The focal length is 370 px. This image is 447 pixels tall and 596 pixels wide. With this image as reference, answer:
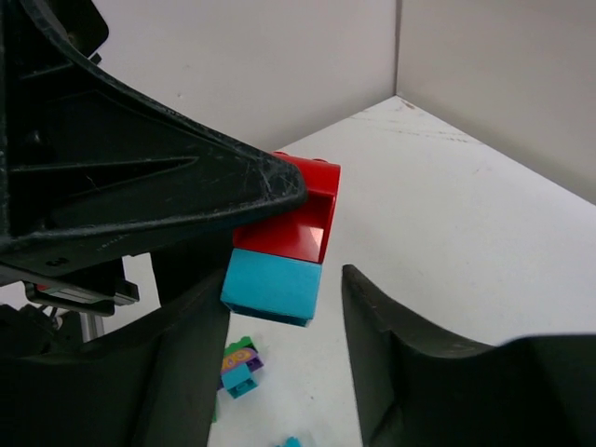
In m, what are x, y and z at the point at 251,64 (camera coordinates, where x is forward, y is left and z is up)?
(0.666, 0.087, 0.293)

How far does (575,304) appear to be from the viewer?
43.2 cm

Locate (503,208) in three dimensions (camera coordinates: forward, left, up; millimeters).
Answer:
(548, -305, 27)

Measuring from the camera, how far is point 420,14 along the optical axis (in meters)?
0.690

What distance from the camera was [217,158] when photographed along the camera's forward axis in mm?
115

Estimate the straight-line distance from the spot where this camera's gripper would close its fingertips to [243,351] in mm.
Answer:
321

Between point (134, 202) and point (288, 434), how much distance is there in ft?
1.210

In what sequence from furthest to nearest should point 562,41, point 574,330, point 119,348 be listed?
point 562,41
point 574,330
point 119,348

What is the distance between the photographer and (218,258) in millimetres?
180

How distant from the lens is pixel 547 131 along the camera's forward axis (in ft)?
1.871

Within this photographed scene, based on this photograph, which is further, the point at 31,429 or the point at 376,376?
the point at 376,376

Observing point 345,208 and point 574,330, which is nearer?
point 574,330

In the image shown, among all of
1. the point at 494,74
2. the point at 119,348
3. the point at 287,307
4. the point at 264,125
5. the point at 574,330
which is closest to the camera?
the point at 119,348

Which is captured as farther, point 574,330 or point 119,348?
point 574,330

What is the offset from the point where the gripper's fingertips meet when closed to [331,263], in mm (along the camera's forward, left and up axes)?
(388, -51, -35)

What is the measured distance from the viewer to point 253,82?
0.687 metres

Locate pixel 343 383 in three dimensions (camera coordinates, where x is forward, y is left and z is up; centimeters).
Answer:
(42.0, -5.0, -18.0)

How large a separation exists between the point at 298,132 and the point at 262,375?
20.79 inches

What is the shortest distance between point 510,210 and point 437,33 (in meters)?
0.363

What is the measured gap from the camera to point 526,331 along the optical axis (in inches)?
16.53

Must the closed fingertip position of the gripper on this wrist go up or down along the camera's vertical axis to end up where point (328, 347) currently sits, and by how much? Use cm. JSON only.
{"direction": "down", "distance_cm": 13.0}

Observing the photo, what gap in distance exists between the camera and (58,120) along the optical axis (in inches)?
4.59

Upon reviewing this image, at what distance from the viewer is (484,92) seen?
0.640 meters

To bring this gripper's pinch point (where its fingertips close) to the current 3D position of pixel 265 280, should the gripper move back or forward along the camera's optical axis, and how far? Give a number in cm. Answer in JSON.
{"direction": "back", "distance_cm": 2.6}

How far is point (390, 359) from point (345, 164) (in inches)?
25.07

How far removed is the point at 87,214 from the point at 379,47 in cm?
79.8

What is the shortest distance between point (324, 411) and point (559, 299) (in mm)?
310
